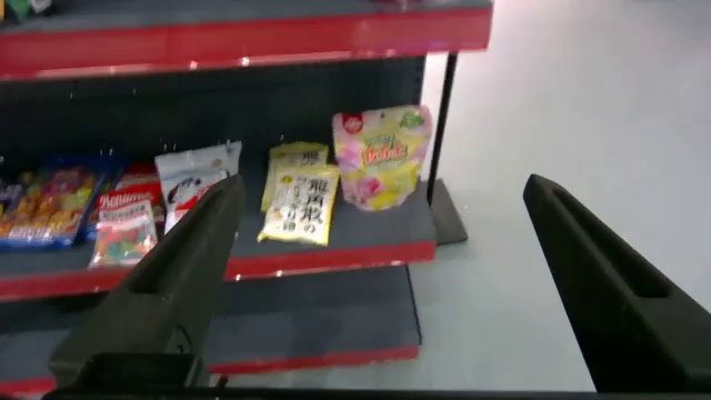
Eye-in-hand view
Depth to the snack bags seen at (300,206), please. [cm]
about 71.5cm
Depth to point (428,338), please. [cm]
about 108.0cm
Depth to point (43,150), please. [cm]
about 81.1cm
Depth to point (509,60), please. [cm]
about 196.2cm
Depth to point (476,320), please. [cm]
about 111.6cm
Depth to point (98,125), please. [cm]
about 77.3cm
